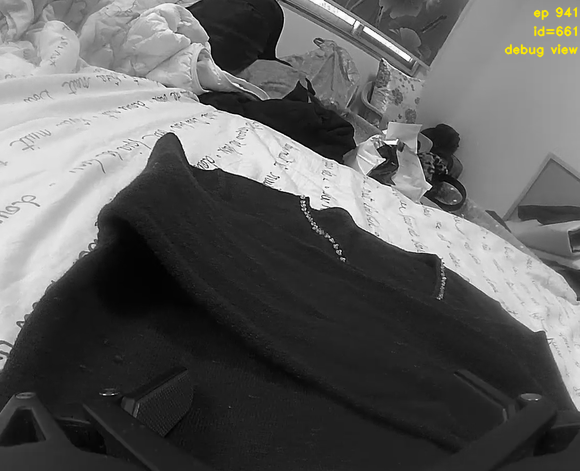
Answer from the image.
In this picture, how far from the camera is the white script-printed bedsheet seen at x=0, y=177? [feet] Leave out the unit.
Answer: 0.7
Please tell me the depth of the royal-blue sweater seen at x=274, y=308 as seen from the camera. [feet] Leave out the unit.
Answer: 0.7
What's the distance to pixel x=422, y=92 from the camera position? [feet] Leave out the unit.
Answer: 8.1
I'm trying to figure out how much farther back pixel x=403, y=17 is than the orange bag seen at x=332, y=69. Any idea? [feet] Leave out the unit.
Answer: 2.4
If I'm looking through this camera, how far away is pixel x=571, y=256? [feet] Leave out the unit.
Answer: 4.3
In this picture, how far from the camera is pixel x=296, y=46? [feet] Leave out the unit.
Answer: 6.7
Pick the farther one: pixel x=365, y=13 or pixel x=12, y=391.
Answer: pixel x=365, y=13
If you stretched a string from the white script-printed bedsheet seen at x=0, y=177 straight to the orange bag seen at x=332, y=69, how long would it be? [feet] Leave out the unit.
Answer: 4.5
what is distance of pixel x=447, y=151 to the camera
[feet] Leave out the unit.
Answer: 8.6
